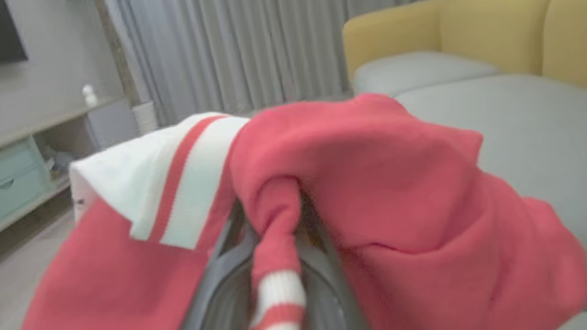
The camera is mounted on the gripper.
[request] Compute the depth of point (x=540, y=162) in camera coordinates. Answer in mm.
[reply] approximately 692 millimetres
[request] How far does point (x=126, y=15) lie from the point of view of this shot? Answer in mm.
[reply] approximately 3361 millimetres
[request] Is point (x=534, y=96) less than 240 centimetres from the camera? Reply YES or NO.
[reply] YES
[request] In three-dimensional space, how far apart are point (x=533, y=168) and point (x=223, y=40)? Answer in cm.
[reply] approximately 317.6 centimetres
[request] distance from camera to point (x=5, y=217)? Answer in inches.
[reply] approximately 60.9 inches
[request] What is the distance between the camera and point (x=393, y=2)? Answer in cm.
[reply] approximately 322.2 centimetres
